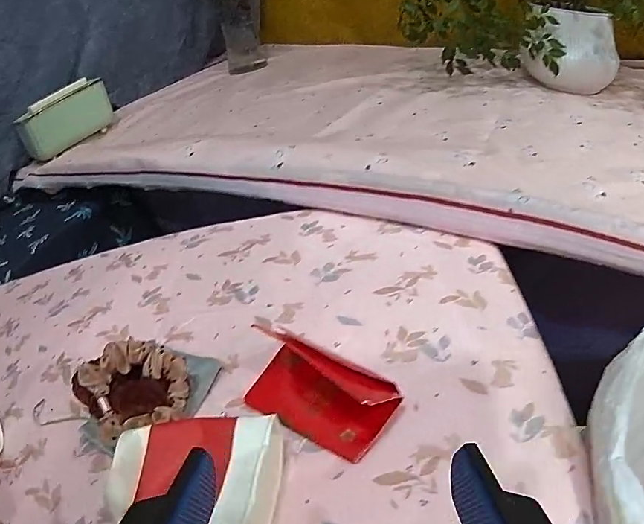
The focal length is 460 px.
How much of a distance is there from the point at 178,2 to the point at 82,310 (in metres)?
0.973

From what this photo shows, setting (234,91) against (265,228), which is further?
(234,91)

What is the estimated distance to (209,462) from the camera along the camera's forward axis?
0.104 meters

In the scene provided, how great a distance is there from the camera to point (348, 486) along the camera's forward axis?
0.221 meters

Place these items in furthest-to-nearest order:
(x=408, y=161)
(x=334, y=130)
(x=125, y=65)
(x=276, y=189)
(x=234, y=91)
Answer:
(x=125, y=65) > (x=234, y=91) > (x=334, y=130) > (x=276, y=189) > (x=408, y=161)

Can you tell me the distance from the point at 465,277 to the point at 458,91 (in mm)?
406

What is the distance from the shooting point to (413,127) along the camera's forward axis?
20.80 inches

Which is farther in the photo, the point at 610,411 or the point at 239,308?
the point at 239,308

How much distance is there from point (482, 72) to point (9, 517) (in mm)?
858

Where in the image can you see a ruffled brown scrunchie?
[131, 382]

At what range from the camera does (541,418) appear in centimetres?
22.7

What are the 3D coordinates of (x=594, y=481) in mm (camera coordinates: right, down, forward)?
(136, 103, 180)

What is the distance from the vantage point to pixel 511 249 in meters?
0.376

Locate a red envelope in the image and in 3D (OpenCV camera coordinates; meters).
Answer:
(324, 400), at (0.001, 0.081, 0.262)

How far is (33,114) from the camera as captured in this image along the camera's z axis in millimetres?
733

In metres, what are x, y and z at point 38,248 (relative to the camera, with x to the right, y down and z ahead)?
(-0.449, -0.039, 0.637)

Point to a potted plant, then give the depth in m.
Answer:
[570, 43], 0.549 m

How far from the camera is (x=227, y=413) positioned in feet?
0.906

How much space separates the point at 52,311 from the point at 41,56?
2.440 ft

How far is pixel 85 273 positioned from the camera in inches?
18.64
